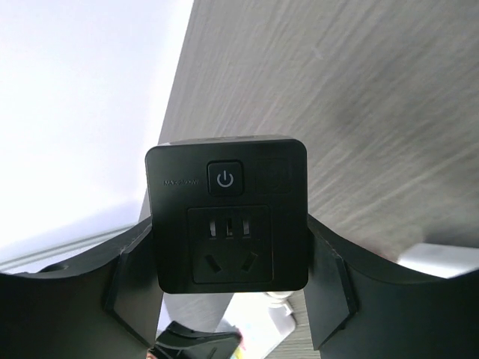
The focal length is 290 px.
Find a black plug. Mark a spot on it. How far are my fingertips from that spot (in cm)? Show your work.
Where the fingertips would meet: pixel (235, 214), depth ≈ 14.9 cm
Black plug: pixel (228, 197), depth ≈ 10.7 cm
Forward = object depth - fingertip depth = 10.7 - 14.9 = -4.2 cm
Right of the fingertips ≈ -0.2 cm
Down from the fingertips ≈ -1.1 cm
Straight-line distance = sqrt(forward^2 + right^2 + down^2) = sqrt((-4.2)^2 + (-0.2)^2 + (-1.1)^2) = 4.3 cm
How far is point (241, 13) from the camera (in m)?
0.293
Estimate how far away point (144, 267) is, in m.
0.098
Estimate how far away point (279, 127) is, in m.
0.284
